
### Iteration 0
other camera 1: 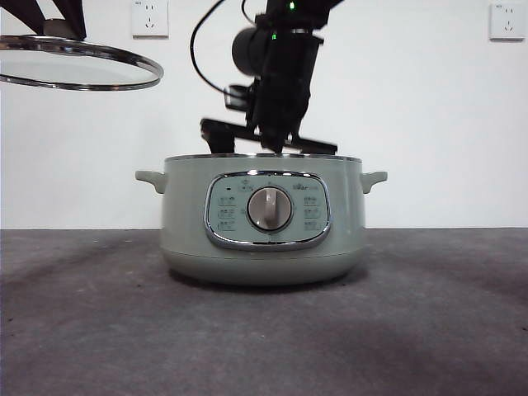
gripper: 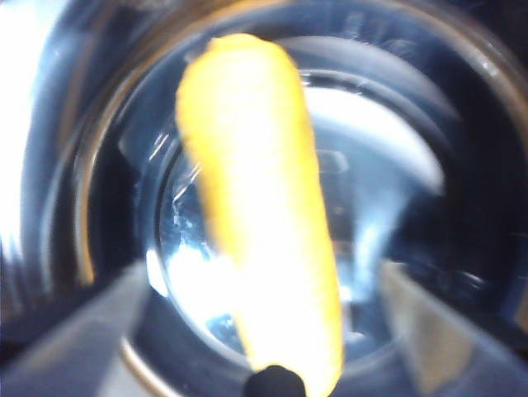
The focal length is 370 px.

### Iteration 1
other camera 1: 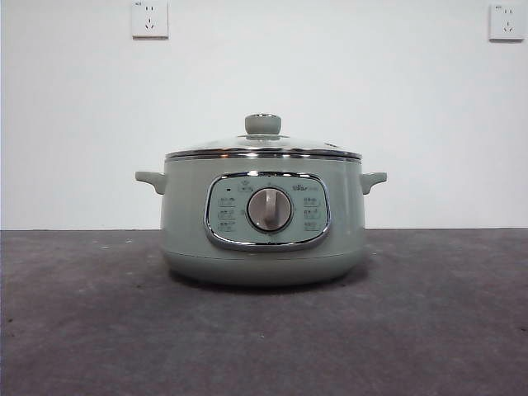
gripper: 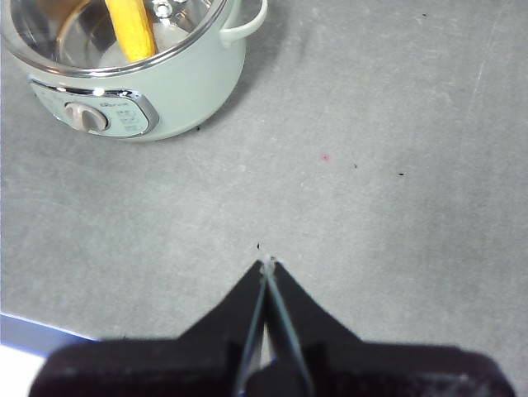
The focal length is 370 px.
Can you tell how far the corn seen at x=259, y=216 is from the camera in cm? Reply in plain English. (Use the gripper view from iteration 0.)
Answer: Depth: 11.1cm.
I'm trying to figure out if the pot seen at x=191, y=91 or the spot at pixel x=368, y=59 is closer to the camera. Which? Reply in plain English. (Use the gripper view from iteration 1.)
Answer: That's the pot seen at x=191, y=91.
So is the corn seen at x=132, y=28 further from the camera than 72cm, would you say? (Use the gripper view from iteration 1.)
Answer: no
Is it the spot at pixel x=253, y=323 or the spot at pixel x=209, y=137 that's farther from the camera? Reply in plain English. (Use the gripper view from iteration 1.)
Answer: The spot at pixel x=209, y=137 sits farther back.
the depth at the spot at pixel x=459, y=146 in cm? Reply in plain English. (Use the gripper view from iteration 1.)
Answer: That's 44.6cm.
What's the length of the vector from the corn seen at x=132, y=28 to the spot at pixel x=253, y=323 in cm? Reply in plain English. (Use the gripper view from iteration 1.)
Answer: ~40.8cm
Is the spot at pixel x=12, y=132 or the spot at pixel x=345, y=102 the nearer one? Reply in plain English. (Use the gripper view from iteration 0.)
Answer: The spot at pixel x=12, y=132 is in front.
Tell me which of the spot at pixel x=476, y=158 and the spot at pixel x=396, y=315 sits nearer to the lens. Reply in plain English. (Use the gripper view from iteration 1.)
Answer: Looks like the spot at pixel x=396, y=315.
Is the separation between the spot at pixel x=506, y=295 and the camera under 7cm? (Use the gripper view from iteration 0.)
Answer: no
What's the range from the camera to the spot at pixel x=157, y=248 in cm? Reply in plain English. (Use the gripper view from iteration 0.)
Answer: The depth is 15.4cm.
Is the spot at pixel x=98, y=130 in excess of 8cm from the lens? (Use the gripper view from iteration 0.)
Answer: yes
